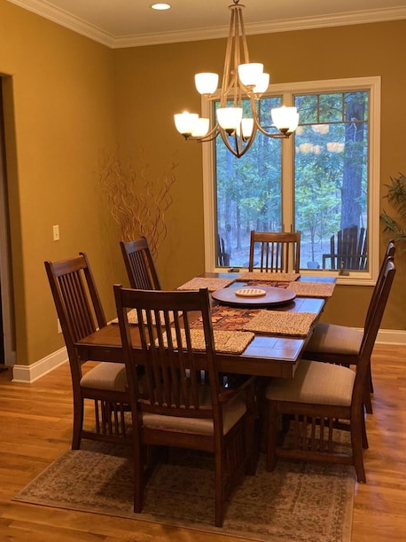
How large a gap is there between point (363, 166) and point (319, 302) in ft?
6.54

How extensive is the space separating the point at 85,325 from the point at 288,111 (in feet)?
5.11

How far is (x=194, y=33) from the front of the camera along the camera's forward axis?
16.1ft

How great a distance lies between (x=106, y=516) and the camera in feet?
8.43

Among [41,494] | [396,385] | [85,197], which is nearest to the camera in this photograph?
[41,494]

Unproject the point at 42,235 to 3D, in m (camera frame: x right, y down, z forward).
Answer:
(-1.18, -0.26, 4.25)

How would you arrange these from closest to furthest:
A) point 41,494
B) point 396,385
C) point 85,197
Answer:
point 41,494
point 396,385
point 85,197

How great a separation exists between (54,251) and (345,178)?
2.46 metres

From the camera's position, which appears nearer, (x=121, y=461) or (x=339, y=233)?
(x=121, y=461)

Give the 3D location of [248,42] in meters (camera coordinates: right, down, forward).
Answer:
(0.39, -1.95, 4.84)

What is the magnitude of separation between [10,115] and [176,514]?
9.07 ft

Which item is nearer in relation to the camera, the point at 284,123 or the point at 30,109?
the point at 284,123

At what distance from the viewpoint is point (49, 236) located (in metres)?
4.33

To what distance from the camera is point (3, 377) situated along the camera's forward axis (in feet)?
14.3

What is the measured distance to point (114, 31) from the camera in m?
4.89

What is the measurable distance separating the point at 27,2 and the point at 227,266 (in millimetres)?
2706

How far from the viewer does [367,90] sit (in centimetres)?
468

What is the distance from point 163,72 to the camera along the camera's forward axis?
16.8 ft

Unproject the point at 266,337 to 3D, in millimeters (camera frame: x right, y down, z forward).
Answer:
(282, 294, 2602)

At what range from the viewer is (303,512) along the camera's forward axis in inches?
101

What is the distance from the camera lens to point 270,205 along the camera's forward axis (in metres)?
5.09

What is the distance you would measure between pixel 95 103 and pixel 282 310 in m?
2.84

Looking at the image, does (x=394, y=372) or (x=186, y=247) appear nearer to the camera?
(x=394, y=372)
